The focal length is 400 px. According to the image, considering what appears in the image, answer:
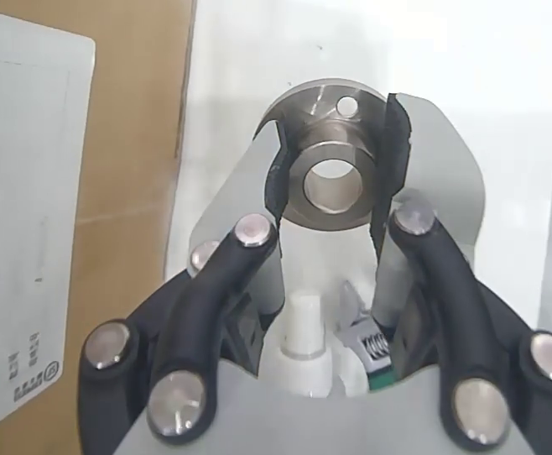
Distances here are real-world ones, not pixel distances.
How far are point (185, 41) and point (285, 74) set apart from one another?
2.12 inches

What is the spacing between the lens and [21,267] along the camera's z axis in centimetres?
14.6

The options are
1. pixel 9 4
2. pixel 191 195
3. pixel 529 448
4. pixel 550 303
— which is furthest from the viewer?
pixel 550 303

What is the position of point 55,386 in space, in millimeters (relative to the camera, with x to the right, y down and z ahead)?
(-82, 59, 177)

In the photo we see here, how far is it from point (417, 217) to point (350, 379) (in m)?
0.16

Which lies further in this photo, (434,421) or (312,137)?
(312,137)

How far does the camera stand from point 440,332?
7.2 cm

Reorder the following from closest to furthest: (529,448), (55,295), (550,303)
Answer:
1. (529,448)
2. (55,295)
3. (550,303)

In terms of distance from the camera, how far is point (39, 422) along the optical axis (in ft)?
0.57

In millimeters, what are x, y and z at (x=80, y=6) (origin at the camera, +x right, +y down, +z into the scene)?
(-68, -74, 133)

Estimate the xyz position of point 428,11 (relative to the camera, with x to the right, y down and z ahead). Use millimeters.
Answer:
(65, -93, 155)

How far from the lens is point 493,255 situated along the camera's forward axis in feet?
0.58

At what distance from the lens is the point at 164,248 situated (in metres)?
0.23

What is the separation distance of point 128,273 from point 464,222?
159mm

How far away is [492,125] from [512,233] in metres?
0.05

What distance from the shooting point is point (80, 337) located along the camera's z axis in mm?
185

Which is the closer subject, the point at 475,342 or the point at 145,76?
the point at 475,342

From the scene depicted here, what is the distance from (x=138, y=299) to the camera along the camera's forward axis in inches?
8.63

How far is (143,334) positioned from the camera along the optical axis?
0.08m

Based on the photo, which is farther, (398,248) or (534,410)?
(398,248)

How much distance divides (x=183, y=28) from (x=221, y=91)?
0.116 feet

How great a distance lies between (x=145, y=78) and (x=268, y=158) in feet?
0.32

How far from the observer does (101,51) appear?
0.15 metres
